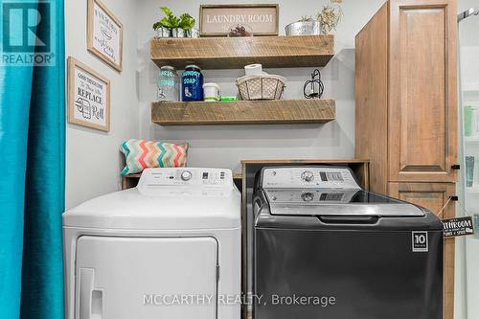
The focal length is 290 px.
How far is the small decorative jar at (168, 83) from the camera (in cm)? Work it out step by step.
Edge pixels: (167, 65), (168, 100)
Actual span ≈ 25.7 cm
Apparent span = √((168 - 167)² + (100 - 65)²) = 35 px
Distance from the camera = focal length × actual span / apparent span = 290 × 25.7 / 35 = 212.9 cm
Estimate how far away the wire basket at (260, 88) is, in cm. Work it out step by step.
Edge pixels: (237, 87), (285, 86)
Actual span ≈ 32.7 cm
Apparent span = √((285 - 237)² + (87 - 86)²) = 48 px
Distance from the camera = focal length × actual span / apparent span = 290 × 32.7 / 48 = 197.6 cm
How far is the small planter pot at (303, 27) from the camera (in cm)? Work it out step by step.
Edge pixels: (284, 28), (321, 27)
Actual span ≈ 25.7 cm
Apparent span = √((321 - 284)² + (28 - 27)²) = 37 px
Distance from the camera = focal length × actual span / apparent span = 290 × 25.7 / 37 = 201.4 cm
